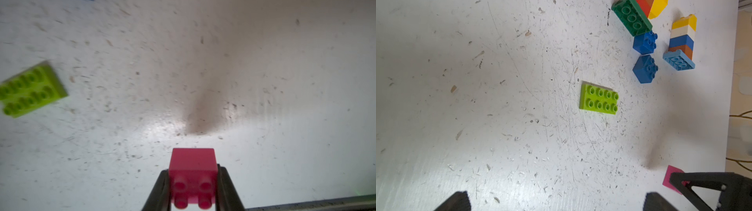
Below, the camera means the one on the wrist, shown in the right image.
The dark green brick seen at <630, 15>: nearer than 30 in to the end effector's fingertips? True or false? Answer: true
